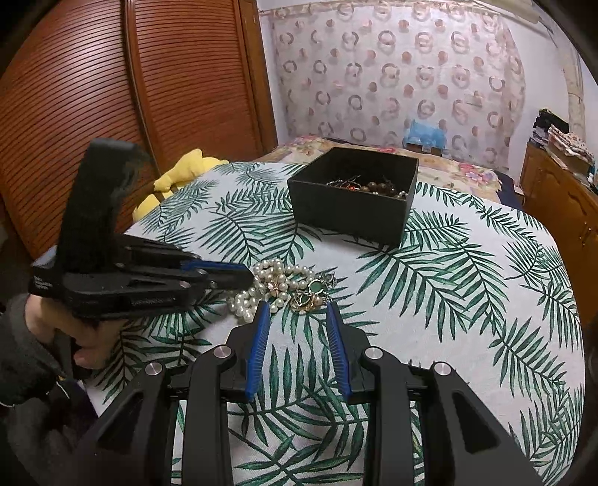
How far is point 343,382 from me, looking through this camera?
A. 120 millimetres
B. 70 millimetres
B
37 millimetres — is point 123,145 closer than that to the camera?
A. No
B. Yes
A
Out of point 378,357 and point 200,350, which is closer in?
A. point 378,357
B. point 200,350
A
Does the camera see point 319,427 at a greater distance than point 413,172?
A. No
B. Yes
A
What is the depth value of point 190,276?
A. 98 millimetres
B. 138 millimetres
B
